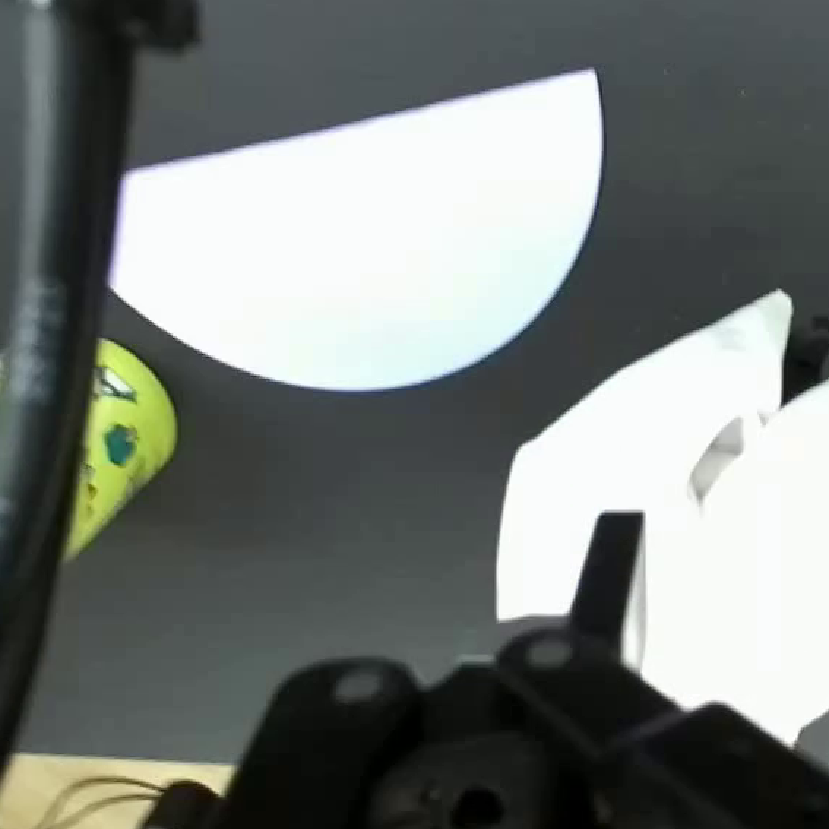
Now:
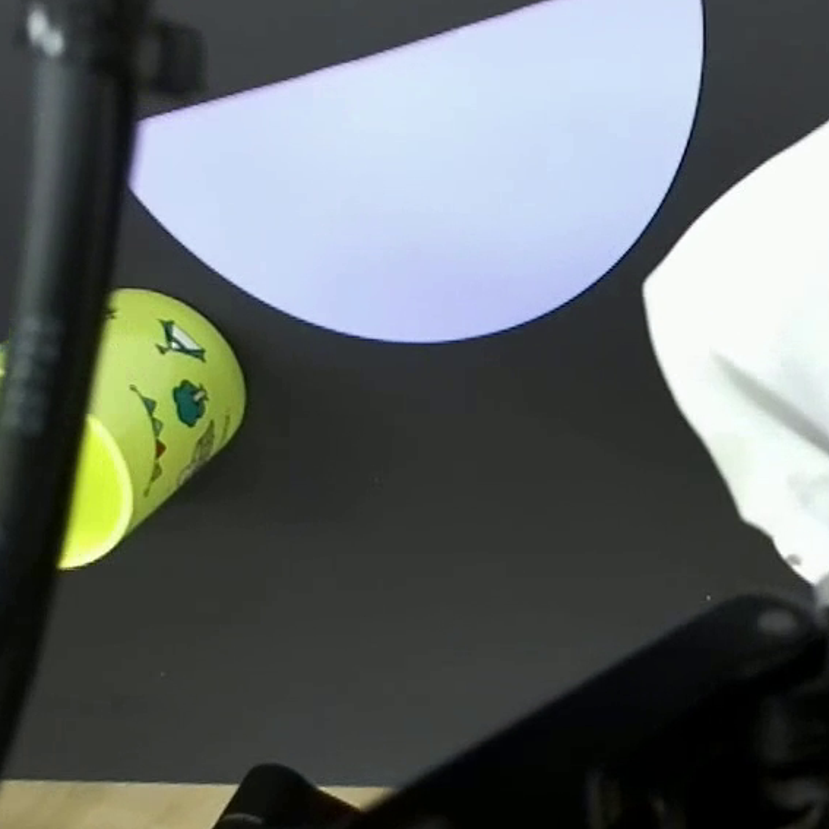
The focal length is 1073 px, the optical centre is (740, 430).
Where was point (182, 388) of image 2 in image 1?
[113, 431]
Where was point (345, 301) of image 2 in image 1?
[270, 352]
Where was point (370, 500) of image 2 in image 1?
[293, 526]
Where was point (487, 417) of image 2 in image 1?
[401, 459]
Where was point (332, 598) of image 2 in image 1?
[257, 608]
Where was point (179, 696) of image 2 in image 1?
[113, 686]
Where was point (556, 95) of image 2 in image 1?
[466, 185]
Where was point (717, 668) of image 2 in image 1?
on the gripper
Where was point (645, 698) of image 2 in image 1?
on the gripper
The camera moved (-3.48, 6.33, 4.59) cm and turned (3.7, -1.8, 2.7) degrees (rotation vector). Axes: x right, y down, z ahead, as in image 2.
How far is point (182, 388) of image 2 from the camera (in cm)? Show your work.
Match in image 1: (113, 431)
Lens distortion: small
With the camera's turn undone = (113, 431) rotated by (-3.7, 1.8, -2.7) degrees = (158, 528)
Shift in y = 528 - 388 = 140 px
Pixels from centre = 528 - 430 = 98 px
Depth = (focal length · move down - pixels from centre · move ahead) / shift = (1073 · 6.33 - 98 · 4.59) / 140 = (6792.09 - 449.82) / 140 = 6342.27 / 140 = 45.3 cm
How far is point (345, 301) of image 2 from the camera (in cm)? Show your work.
Match in image 1: (270, 352)
Lens distortion: small
With the camera's turn undone = (270, 352) rotated by (-3.7, 1.8, -2.7) degrees = (309, 443)
Shift in y = 443 - 301 = 142 px
Pixels from centre = 443 - 430 = 13 px
Depth = (focal length · move down - pixels from centre · move ahead) / shift = (1073 · 6.33 - 13 · 4.59) / 142 = (6792.09 - 59.67) / 142 = 6732.42 / 142 = 47.4 cm
